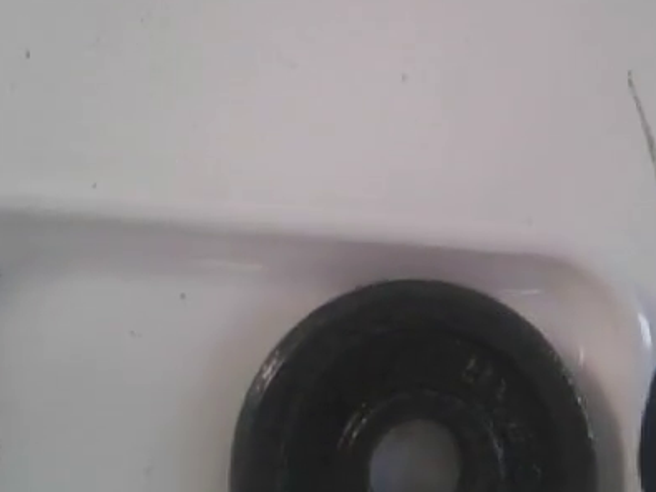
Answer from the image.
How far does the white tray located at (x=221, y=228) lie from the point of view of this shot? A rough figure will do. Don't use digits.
twenty-two centimetres

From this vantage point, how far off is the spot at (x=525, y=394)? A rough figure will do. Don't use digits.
twenty-two centimetres

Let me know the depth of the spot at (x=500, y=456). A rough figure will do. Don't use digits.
twenty-one centimetres

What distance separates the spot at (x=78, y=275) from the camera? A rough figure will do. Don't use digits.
twenty-two centimetres

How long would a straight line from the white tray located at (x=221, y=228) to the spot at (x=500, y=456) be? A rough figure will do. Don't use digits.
nine centimetres

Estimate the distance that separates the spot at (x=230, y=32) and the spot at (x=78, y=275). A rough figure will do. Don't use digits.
eight centimetres

